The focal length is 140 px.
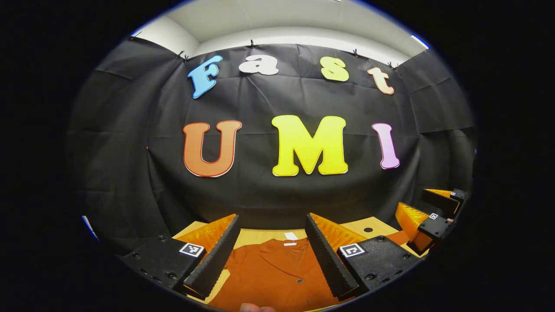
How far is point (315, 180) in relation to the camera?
22.86 inches

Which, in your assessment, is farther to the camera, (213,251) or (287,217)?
(287,217)

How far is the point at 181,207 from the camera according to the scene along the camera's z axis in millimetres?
623

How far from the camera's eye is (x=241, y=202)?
58.7 cm

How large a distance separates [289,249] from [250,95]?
0.777 meters

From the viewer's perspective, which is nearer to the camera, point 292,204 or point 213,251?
point 213,251

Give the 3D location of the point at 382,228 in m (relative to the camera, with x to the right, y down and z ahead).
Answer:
(0.568, 0.422, 0.484)

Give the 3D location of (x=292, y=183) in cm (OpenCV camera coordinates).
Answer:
(6.7, 11.8, 58.0)

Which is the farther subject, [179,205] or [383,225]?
[179,205]

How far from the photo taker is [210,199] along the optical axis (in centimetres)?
58.9

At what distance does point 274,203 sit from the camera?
591 mm

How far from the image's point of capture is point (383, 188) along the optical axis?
0.593 meters

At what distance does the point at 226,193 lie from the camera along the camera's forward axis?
1.909 ft

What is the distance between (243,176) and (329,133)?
0.438 m

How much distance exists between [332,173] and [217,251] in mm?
587

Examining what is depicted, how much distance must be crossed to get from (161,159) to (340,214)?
982 millimetres

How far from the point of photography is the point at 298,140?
1.913ft
